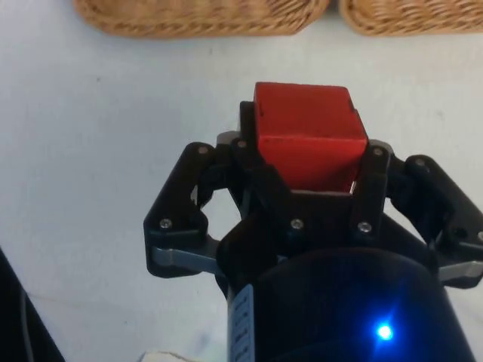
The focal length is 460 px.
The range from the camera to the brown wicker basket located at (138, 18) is 362 millimeters.
